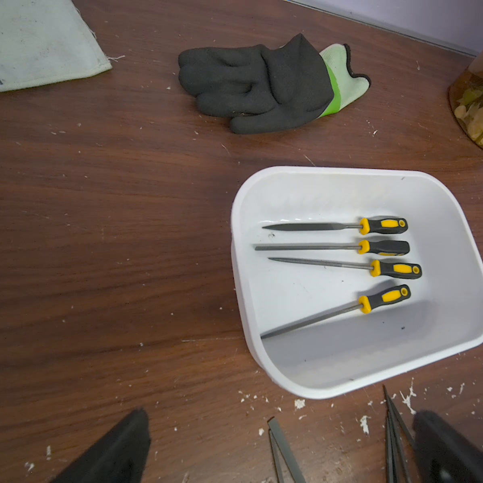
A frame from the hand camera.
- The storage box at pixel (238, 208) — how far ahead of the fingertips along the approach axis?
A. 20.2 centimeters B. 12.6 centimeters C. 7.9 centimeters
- B.
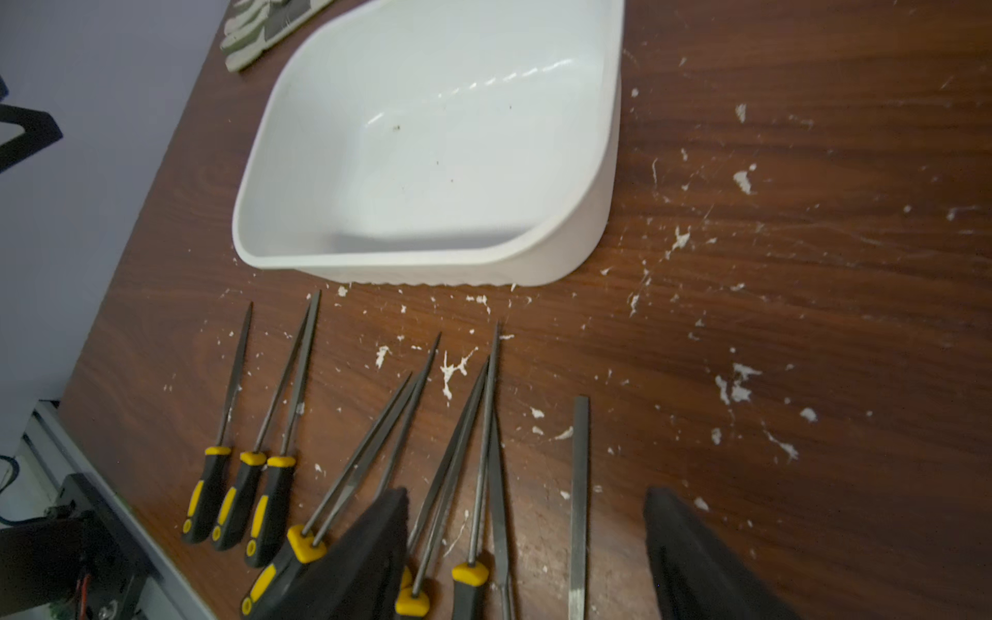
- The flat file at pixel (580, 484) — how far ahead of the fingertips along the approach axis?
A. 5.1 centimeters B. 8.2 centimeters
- A.
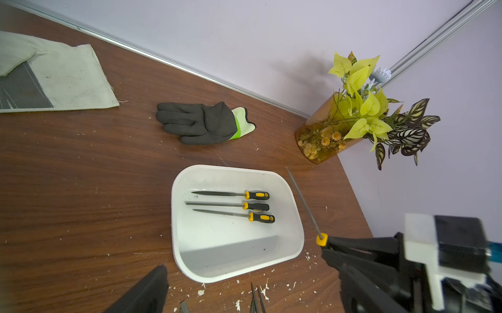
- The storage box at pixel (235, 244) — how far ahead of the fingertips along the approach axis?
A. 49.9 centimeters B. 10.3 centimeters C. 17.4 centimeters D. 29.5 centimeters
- C.
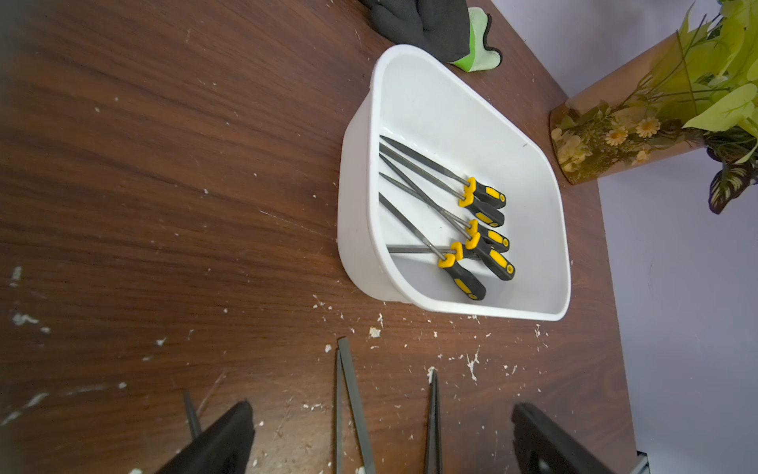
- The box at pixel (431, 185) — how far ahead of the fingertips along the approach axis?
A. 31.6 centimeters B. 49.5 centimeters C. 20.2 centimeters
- C.
